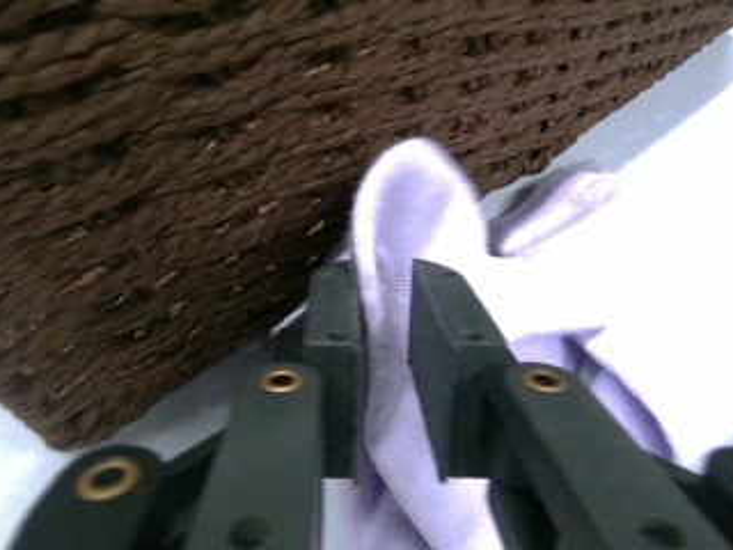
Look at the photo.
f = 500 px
From this vantage point, how far off is pixel (271,326)? In m, please. Answer in JSON.
Answer: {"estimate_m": 0.143}
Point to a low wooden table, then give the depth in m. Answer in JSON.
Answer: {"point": null, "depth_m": null}
Where along the depth axis is the basket seen at (74,207), counting from the camera? In m, please. Answer in JSON.
Answer: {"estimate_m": 0.081}
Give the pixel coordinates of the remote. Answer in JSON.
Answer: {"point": null}
